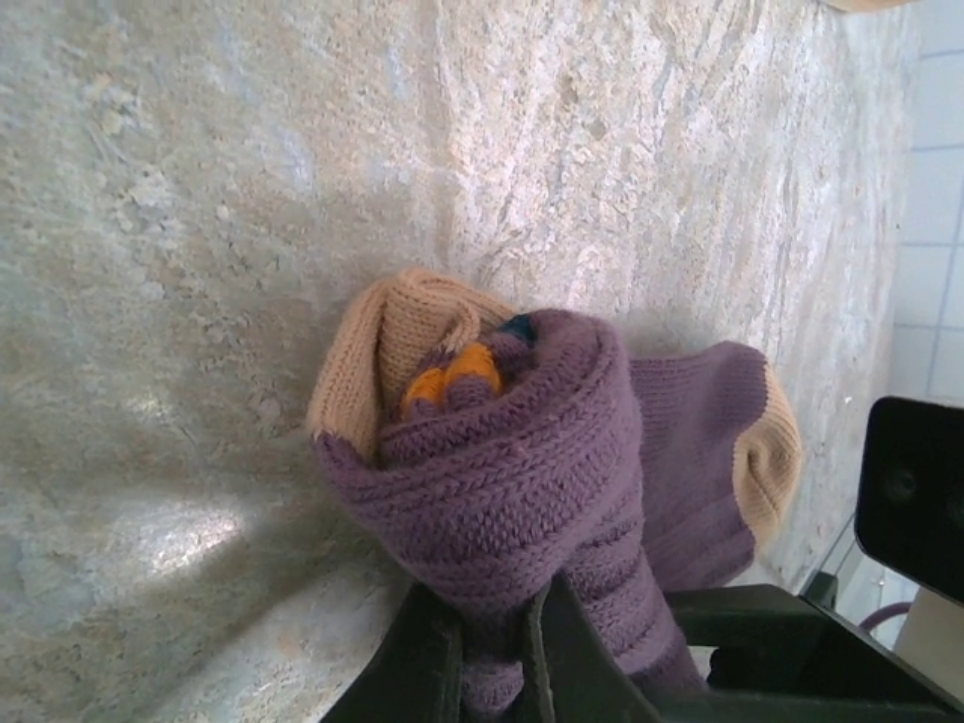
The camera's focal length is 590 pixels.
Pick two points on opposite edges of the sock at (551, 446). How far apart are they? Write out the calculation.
True size ≈ 4.7 cm
Endpoints: (490, 627), (596, 317)
Apparent size = √((596 - 490)² + (627 - 317)²) = 328 px
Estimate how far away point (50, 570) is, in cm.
7.2
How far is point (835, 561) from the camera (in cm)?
39.1
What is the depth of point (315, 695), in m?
0.103
